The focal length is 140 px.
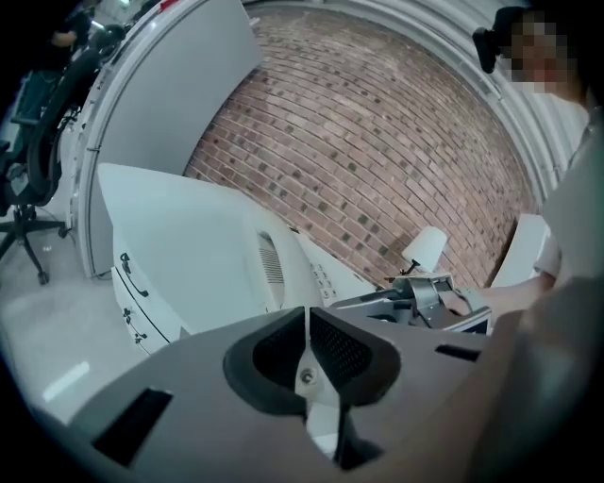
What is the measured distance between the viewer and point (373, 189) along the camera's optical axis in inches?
23.75

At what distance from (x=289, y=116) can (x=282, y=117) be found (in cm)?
3.4

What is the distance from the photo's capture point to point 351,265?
2.228 feet

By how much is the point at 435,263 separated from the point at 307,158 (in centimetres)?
72.7

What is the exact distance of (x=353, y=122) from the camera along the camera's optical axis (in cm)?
55.3

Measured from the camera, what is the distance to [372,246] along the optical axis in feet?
2.14

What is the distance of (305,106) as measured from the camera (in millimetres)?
561

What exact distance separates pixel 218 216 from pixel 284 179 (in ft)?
1.38

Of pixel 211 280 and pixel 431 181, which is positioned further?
pixel 431 181

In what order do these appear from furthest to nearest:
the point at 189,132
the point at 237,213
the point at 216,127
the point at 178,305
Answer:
the point at 216,127, the point at 189,132, the point at 237,213, the point at 178,305

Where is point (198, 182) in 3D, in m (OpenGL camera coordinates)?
(-0.361, 0.195, -0.411)

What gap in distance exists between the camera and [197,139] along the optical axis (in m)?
0.57

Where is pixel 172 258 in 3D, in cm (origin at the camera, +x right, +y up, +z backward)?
(-15.7, -2.3, -13.5)

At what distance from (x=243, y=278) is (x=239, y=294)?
0.03m

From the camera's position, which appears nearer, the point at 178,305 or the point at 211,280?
the point at 178,305

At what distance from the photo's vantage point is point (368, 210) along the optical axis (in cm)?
62.4

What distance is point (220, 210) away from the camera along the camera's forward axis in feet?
1.12
